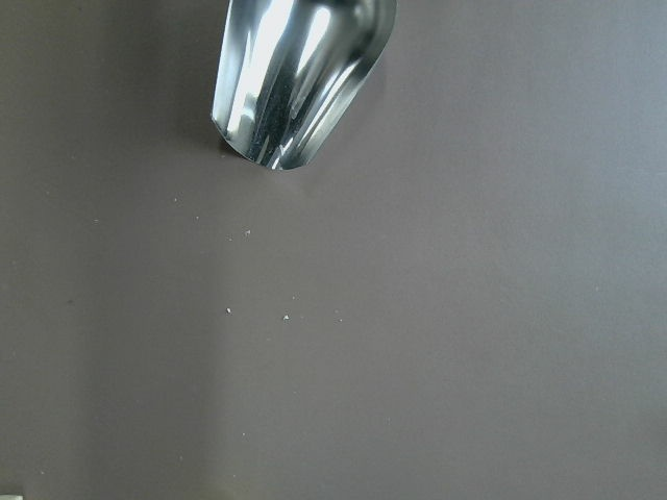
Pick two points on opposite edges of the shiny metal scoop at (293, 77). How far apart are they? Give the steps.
Real span ≈ 9.0 cm
Edge pixels: (219, 66), (359, 88)
Span in the image = sqrt((359 - 219)^2 + (88 - 66)^2) = 142 px
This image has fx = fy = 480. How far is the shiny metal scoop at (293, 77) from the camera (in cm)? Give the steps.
Depth = focal length * real span / span in the image = 480 * 9.0 / 142 = 30.4 cm
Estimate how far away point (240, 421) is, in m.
0.337
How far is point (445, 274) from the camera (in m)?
0.340
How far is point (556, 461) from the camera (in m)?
0.353
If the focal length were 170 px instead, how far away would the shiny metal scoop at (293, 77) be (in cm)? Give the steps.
Depth = focal length * real span / span in the image = 170 * 9.0 / 142 = 10.8 cm
